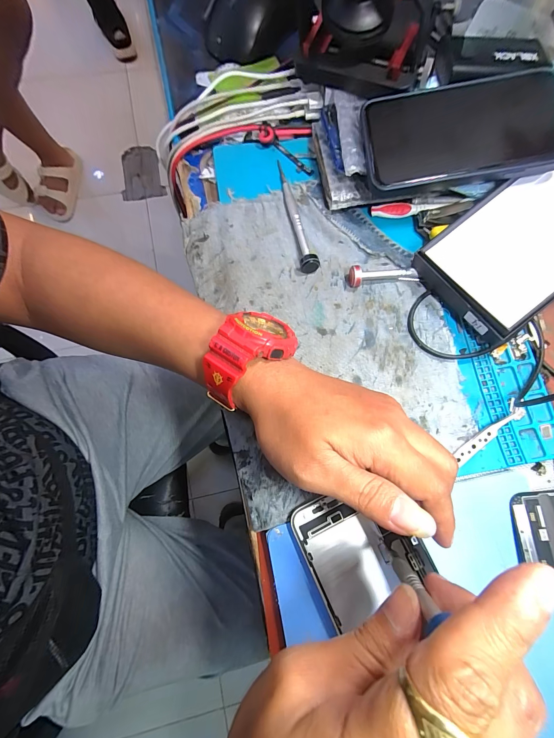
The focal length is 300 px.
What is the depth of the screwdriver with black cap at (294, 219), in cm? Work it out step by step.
Opposite edges: (279, 162), (306, 274)
Physical size ≈ 10.7 cm
Size in pixels = √((306 − 279)² + (274 − 162)²) = 115 px
Depth = focal length × physical size ÷ size in pixels = 300 × 10.7 ÷ 115 = 27.9 cm
